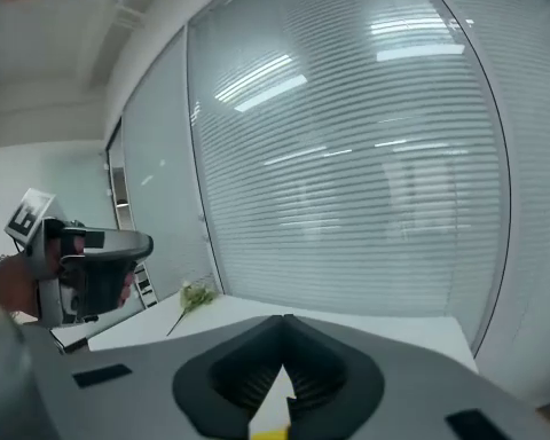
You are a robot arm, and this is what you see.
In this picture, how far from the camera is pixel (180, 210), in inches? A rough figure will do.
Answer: About 33in.
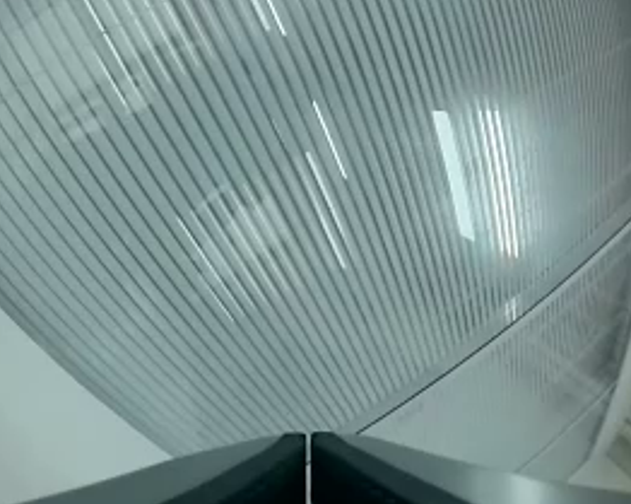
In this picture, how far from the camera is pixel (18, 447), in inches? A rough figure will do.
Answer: About 18in.
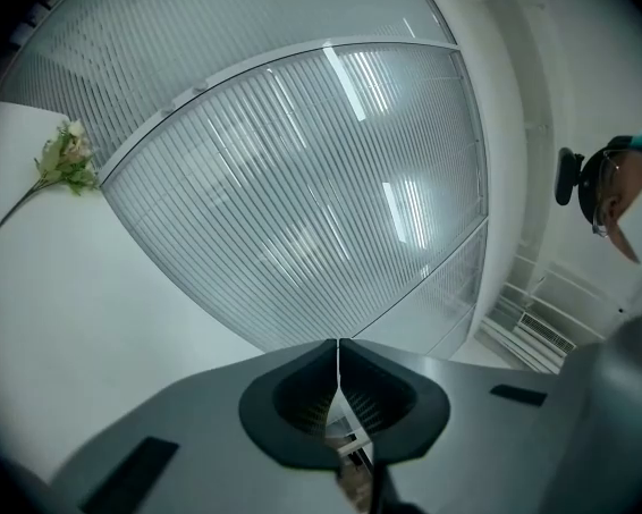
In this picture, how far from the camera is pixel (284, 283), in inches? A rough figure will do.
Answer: About 23in.
